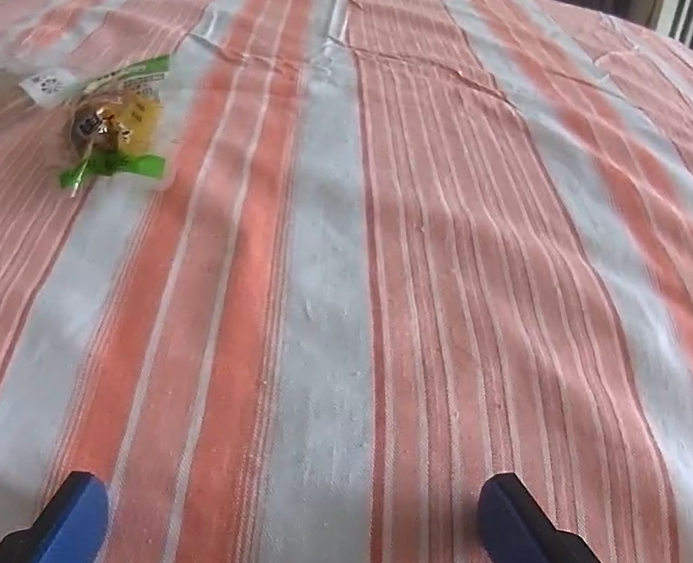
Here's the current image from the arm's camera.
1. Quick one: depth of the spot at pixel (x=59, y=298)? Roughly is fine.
about 15 centimetres
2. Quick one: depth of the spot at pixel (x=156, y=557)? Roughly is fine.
about 10 centimetres
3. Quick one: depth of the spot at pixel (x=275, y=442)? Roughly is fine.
about 12 centimetres
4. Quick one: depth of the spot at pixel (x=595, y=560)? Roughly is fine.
about 7 centimetres
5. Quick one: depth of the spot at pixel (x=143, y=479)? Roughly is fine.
about 11 centimetres
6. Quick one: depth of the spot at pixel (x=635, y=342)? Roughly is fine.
about 15 centimetres
